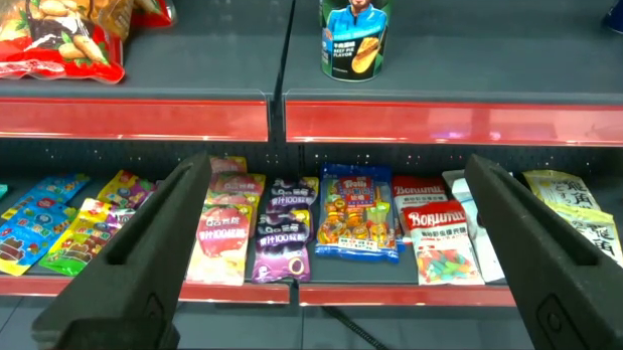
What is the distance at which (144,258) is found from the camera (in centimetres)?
8.1

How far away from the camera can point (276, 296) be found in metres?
0.595

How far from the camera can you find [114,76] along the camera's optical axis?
1.081 feet

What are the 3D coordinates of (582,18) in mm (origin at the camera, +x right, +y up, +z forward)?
(378, 219, 457)

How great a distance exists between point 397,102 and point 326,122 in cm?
6.9

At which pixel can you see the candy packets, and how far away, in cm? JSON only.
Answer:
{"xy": [356, 214], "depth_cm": 66.7}

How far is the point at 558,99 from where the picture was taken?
0.313 meters

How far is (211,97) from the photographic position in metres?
0.312

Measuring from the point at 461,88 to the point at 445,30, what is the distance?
14.5 cm

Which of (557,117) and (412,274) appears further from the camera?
(412,274)

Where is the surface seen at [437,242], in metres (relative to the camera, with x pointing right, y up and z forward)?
(0.241, -0.131, 0.631)

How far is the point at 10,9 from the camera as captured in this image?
0.339 metres

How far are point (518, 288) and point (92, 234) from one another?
29.90 inches

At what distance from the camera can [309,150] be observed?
766 millimetres

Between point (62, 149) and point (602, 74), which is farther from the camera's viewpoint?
point (62, 149)

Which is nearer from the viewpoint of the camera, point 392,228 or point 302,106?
point 302,106

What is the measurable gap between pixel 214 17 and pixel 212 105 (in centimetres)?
20.9

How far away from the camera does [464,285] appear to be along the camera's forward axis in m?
0.602
